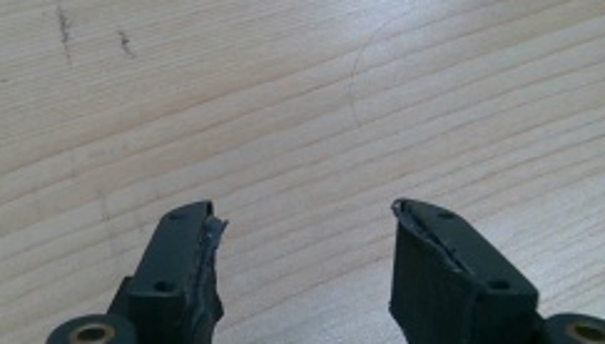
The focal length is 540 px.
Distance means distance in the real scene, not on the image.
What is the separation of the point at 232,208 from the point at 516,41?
11.5 centimetres

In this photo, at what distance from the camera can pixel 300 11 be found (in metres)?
0.20

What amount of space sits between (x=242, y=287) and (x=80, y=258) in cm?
4.7

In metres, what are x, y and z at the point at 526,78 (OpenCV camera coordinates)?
(0.072, -0.030, 0.186)

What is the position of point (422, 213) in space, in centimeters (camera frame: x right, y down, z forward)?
(2.1, 0.7, 9.6)

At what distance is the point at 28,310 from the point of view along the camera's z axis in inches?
5.28

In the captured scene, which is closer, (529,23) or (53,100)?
(53,100)

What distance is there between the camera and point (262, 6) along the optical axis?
0.21 m

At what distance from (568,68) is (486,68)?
1.03 inches

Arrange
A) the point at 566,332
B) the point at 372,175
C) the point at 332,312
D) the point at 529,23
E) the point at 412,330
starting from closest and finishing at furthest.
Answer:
the point at 566,332, the point at 412,330, the point at 332,312, the point at 372,175, the point at 529,23

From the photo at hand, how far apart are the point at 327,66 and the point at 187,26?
55 millimetres

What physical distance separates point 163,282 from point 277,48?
0.435 feet

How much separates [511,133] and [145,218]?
11.3cm

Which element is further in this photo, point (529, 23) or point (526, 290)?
point (529, 23)

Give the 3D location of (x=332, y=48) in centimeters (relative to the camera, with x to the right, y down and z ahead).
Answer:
(1.0, -4.3, 19.3)

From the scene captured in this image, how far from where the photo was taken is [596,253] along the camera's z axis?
149 mm

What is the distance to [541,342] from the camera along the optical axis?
0.236 feet

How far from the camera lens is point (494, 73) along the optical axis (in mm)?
187

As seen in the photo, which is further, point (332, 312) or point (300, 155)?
point (300, 155)

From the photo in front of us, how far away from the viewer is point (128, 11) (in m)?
0.20

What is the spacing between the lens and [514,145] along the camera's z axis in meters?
0.17

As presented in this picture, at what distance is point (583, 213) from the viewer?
0.16m

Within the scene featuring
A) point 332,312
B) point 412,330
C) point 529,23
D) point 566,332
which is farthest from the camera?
point 529,23
